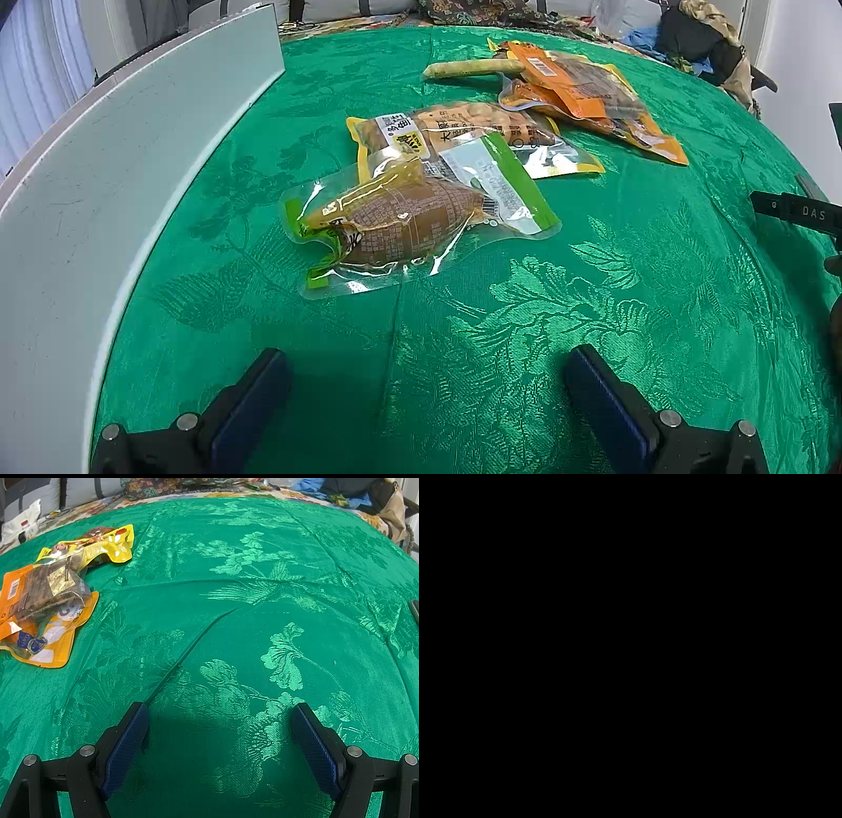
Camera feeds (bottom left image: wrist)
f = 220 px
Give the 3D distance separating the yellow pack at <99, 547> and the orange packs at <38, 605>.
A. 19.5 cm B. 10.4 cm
B.
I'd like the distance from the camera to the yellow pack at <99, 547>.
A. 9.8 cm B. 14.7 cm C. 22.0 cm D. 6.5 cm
C.
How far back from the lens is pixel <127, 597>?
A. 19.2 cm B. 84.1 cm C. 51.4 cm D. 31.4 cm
A.
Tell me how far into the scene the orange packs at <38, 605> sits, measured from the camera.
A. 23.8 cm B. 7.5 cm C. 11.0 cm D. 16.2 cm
D.
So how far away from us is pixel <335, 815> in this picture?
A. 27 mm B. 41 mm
B.
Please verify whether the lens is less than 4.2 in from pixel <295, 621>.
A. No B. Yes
A.
